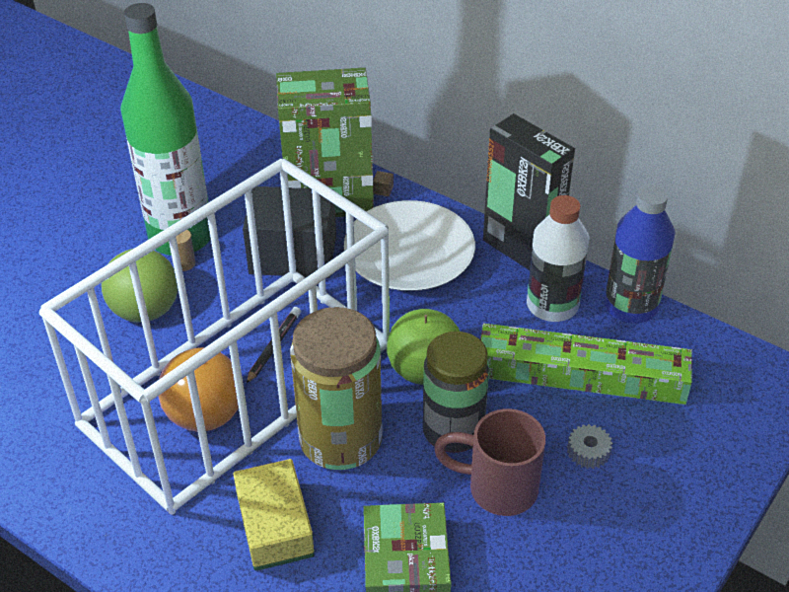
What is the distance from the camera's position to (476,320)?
1293 mm

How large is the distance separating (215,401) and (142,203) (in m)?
0.301

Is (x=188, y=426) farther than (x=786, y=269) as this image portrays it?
No

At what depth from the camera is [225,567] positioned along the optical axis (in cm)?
107.8

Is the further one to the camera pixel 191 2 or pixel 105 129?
pixel 191 2

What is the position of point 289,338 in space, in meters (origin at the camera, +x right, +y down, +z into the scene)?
(-0.113, 0.046, 1.276)

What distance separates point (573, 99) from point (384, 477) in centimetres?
71.4

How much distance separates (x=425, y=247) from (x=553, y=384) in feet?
0.805

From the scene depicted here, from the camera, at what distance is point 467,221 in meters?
1.406

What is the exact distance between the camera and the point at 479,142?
5.910 feet

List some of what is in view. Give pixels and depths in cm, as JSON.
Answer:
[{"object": "mug", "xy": [504, 445], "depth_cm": 114.0}, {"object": "gear", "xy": [593, 452], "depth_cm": 114.7}]

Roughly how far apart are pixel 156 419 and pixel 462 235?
40.9cm

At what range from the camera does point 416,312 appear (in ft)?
3.962

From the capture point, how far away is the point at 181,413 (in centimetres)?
114.3

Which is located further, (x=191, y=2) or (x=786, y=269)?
(x=191, y=2)

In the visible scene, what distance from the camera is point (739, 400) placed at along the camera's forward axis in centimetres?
121.2

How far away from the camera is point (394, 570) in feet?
3.422

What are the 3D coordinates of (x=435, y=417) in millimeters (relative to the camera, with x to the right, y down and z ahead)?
(39, 117, 1133)
